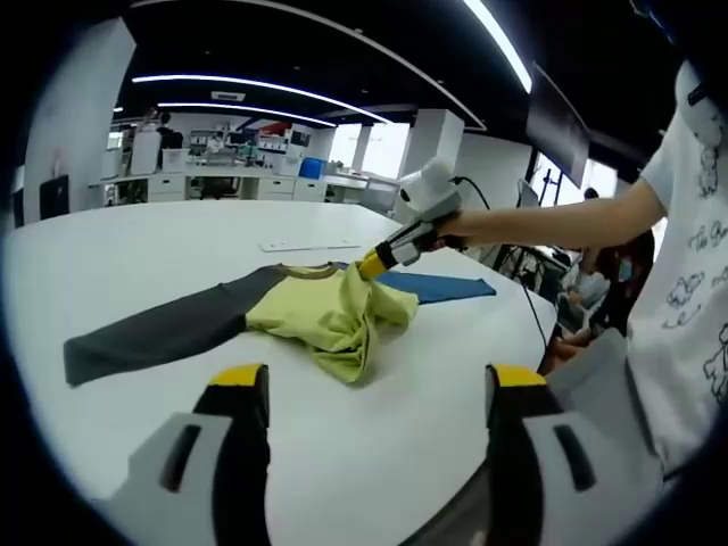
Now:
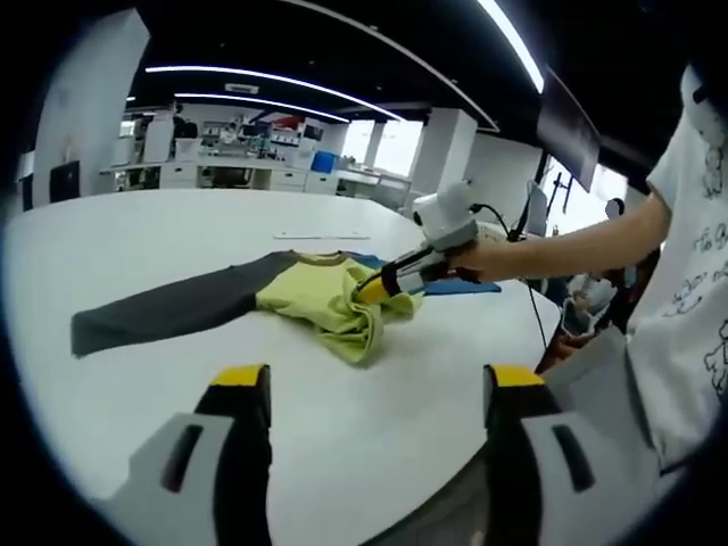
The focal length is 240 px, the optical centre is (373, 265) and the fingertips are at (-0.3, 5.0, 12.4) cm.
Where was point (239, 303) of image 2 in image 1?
[229, 324]
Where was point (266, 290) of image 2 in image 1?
[256, 309]
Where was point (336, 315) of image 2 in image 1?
[329, 333]
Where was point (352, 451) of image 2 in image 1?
[352, 472]
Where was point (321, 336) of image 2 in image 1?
[315, 355]
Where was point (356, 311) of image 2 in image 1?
[349, 326]
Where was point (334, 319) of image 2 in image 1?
[328, 337]
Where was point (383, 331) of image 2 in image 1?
[378, 346]
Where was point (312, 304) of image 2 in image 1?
[304, 323]
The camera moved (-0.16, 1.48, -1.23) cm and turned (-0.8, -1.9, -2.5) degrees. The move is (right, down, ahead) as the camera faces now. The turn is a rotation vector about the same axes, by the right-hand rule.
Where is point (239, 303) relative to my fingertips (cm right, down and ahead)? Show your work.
Match in image 1: (229, 324)
Lens distortion: too large to triangulate
Depth by eye ≈ 29.8 cm
Right of the camera ≈ -19.0 cm
Down from the camera ≈ 5.3 cm
Offset = (right, down, depth) - fingertips = (-19.0, 5.3, 29.8) - (-0.3, 5.0, 12.4) = (-18.7, 0.3, 17.4) cm
Between the fingers? no
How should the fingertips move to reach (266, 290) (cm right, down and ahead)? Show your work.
Match in image 1: (256, 309)
Lens distortion: too large to triangulate
Depth by eye ≈ 34.0 cm
Right of the camera ≈ -16.4 cm
Down from the camera ≈ 3.8 cm
Offset = (right, down, depth) - fingertips = (-16.4, 3.8, 34.0) - (-0.3, 5.0, 12.4) = (-16.1, -1.2, 21.6) cm
Between the fingers? no
